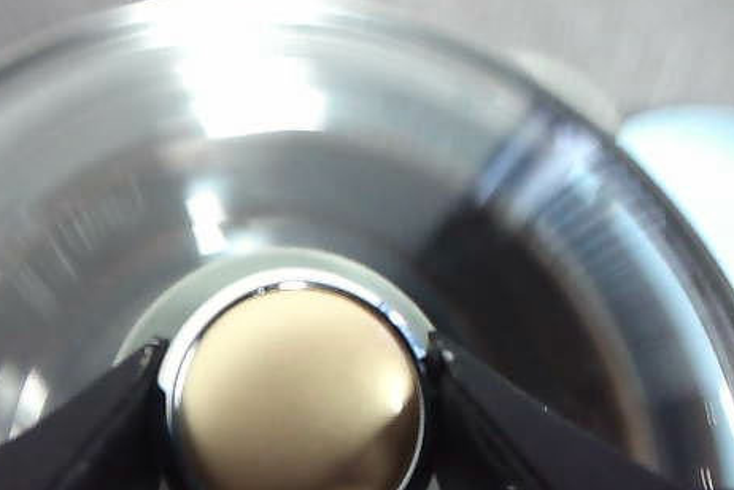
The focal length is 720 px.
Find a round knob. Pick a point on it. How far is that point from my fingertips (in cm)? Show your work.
Where the fingertips would meet: at (295, 358), depth ≈ 13.3 cm
Round knob: at (301, 427), depth ≈ 10.7 cm
Ahead = object depth - fingertip depth = 10.7 - 13.3 = -2.6 cm
Right of the fingertips ≈ 0.1 cm
Down from the fingertips ≈ 0.5 cm
Distance = √(ahead² + right² + down²) = √((-2.6)² + 0.1² + 0.5²) = 2.6 cm
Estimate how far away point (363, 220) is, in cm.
20.5
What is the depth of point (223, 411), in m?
0.11
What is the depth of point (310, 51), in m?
0.20
